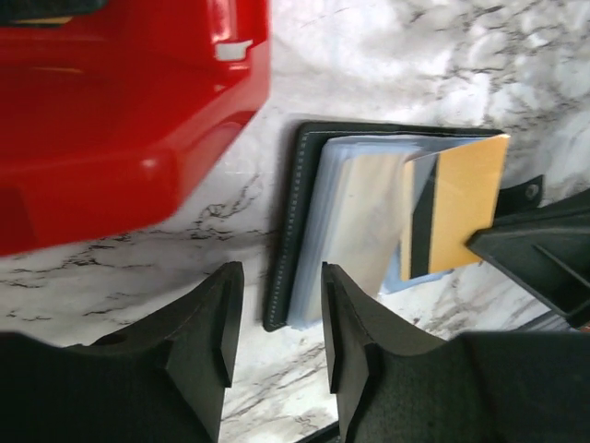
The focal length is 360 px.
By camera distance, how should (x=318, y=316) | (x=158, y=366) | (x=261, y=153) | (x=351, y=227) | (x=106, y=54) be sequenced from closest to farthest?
(x=158, y=366) < (x=106, y=54) < (x=261, y=153) < (x=351, y=227) < (x=318, y=316)

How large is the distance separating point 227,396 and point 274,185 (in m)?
0.126

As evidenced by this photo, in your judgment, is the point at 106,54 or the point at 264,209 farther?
the point at 264,209

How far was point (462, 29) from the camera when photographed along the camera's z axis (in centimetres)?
16.5

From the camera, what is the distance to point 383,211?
0.172 metres

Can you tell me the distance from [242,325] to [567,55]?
25.6 centimetres

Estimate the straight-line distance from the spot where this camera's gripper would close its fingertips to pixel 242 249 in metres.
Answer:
0.020

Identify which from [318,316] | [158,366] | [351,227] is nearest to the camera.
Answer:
[158,366]

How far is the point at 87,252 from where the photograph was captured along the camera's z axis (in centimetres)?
11.9

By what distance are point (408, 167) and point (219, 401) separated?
0.124 meters

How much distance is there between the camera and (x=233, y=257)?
0.155 m

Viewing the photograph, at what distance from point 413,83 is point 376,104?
2.2cm

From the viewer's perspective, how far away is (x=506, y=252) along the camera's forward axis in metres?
0.209

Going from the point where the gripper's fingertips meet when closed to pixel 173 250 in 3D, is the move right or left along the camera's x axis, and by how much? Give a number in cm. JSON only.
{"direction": "left", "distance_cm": 4.0}

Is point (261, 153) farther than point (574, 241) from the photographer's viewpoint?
No

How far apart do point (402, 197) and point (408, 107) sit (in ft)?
0.138

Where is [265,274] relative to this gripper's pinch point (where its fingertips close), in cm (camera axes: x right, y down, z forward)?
(-0.8, 0.4, 2.1)

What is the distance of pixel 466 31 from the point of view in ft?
0.547

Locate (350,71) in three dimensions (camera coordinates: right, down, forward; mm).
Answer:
(21, -61, 142)

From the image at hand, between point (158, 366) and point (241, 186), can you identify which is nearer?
point (158, 366)

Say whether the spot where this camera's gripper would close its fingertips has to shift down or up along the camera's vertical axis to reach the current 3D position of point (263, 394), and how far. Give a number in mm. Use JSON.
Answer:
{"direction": "down", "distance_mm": 84}

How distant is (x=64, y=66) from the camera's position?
84 millimetres

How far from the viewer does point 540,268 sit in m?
0.215

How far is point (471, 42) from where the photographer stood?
0.172 m

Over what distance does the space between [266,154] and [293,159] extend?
1.2 centimetres

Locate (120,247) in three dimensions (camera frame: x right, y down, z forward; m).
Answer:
(-0.062, 0.008, 0.124)

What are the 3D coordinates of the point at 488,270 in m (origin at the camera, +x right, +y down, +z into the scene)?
(0.173, 0.041, 0.326)
